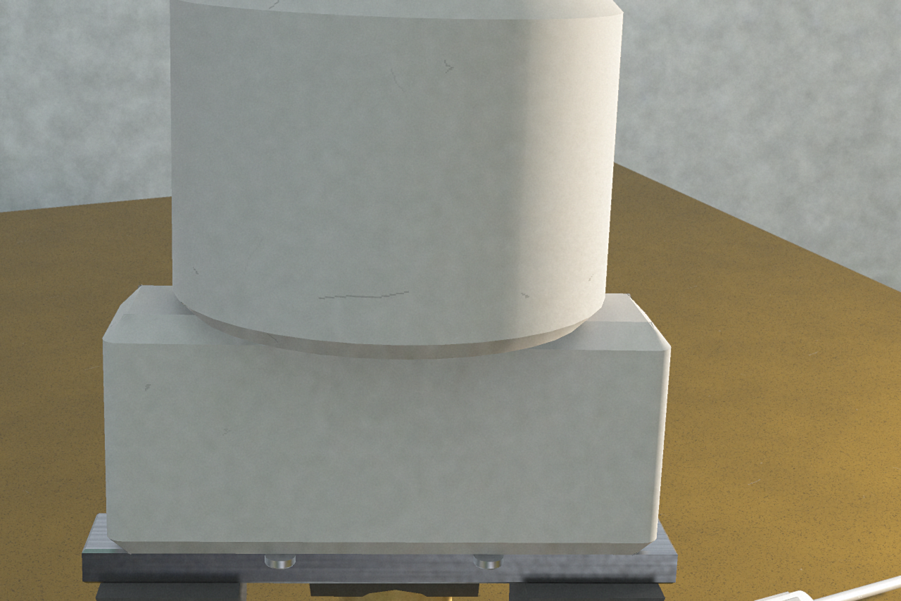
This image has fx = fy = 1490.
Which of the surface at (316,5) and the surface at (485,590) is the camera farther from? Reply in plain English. The surface at (485,590) is farther.
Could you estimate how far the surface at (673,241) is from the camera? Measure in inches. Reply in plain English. Somewhere near 58.1 in.
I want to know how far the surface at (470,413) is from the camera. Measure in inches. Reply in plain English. Roughly 9.3 in from the viewpoint.
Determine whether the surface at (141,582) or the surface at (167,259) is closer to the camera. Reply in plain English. Looks like the surface at (141,582).
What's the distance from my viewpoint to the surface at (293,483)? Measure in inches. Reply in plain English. 9.3 in from the camera.
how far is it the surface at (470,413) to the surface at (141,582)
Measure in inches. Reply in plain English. About 2.4 in, straight-line.
